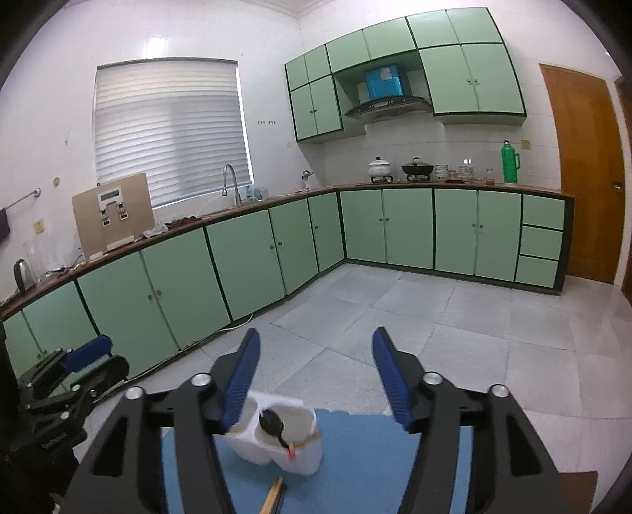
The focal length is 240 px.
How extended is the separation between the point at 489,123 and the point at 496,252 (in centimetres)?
120.1

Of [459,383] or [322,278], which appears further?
[322,278]

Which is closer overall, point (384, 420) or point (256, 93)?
point (384, 420)

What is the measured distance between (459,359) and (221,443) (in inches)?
45.71

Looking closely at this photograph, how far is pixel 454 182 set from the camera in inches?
63.56

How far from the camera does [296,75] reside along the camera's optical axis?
6.969 ft

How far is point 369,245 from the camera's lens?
231.8 centimetres

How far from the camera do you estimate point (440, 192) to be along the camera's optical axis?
1655 mm

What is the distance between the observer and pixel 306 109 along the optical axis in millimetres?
2252

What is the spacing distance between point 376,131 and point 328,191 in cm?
96.6

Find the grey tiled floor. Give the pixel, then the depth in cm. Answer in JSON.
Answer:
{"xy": [434, 316], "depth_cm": 142.1}

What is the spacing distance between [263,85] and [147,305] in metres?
2.411

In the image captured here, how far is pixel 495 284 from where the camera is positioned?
158.4cm

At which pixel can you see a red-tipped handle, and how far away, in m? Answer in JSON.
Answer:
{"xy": [291, 451], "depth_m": 0.209}

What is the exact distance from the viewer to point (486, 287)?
1.599 meters

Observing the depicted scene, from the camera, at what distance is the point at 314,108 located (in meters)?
2.192

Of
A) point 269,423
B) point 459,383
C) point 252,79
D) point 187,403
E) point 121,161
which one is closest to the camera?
point 187,403

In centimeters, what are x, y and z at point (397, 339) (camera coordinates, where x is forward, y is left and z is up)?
(129.7, -46.8, -40.5)

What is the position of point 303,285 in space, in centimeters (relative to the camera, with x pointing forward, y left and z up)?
(218.6, 11.5, -14.9)
